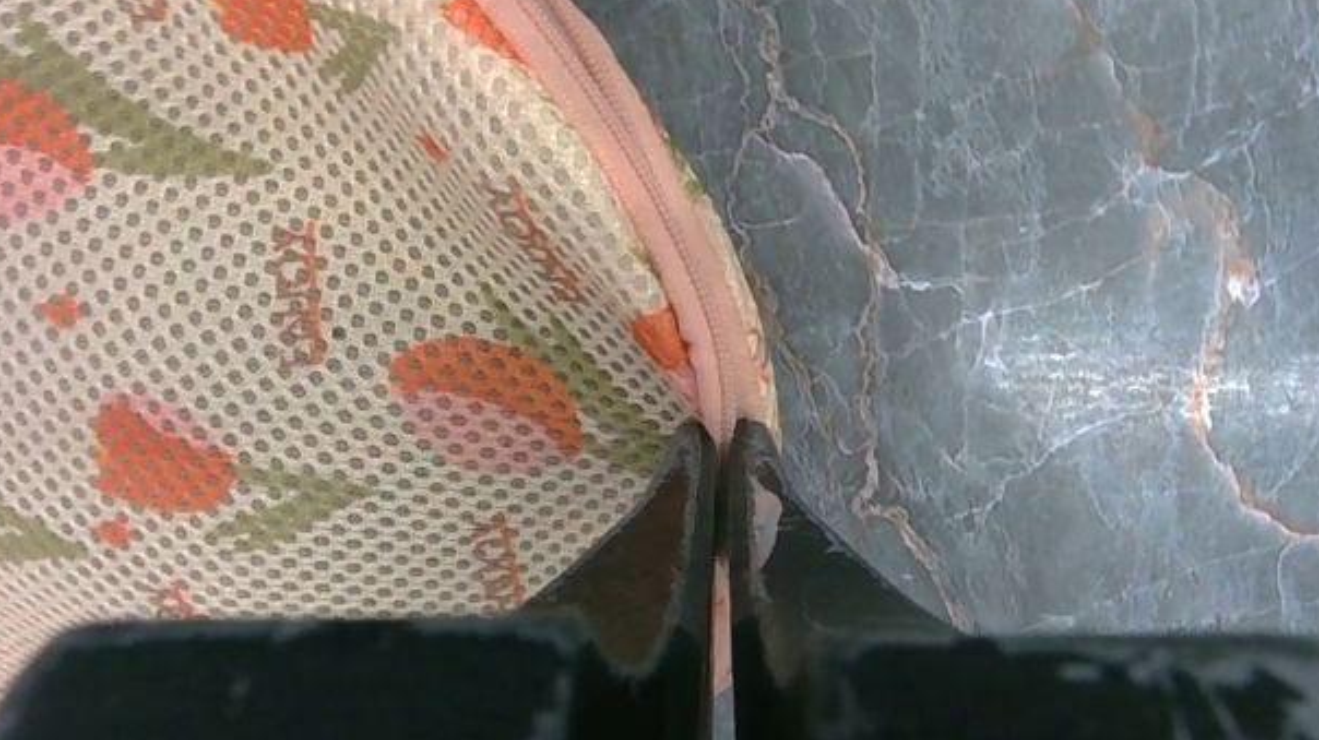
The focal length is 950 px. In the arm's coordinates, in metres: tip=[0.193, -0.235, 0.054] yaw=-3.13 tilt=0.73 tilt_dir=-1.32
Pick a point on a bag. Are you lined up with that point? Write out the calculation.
Bag: pixel (276, 306)
Where the gripper would land if it went straight down: (773, 377)
Offset right in the picture ≈ -0.067 m
Offset up in the picture ≈ 0.023 m
Picture right, in the arm's axes = (cos(yaw), sin(yaw)) = (cos(-3.13), sin(-3.13)) = (-1.000, -0.012)
Picture up, in the arm's axes = (-sin(yaw), cos(yaw)) = (0.012, -1.000)
Move = offset right · picture right + offset up · picture up = -0.067 · (-1.000, -0.012) + 0.023 · (0.012, -1.000) = (0.067, -0.022) m
Target = tip + move = (0.193, -0.235) + (0.067, -0.022) = (0.260, -0.257) m
Distance to move = √(0.067² + (-0.022)²) = 0.071 m
Lined up (within 0.02 m)? 0.071 ≥ 0.02, so no
